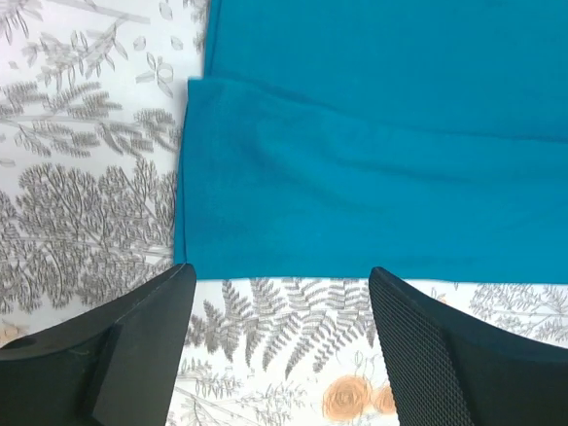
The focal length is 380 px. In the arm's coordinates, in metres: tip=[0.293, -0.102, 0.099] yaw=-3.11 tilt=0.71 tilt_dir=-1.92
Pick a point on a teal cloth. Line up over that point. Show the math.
Teal cloth: at (411, 134)
Spot straight below the gripper: (237, 227)
Error right in the picture: about 0.112 m
Error up in the picture: about 0.054 m
Picture right, in the arm's axes = (cos(yaw), sin(yaw)) = (cos(-3.11), sin(-3.11)) = (-1.000, -0.032)
Picture up, in the arm's axes = (-sin(yaw), cos(yaw)) = (0.032, -1.000)
Move = error right * picture right + error up * picture up = 0.112 * (-1.000, -0.032) + 0.054 * (0.032, -1.000) = (-0.110, -0.058) m
New position = tip + move = (0.293, -0.102) + (-0.110, -0.058) = (0.183, -0.160) m
Distance to move = sqrt((-0.110)^2 + (-0.058)^2) = 0.124 m
Lined up already (within 0.02 m)? 0.124 >= 0.02, so no
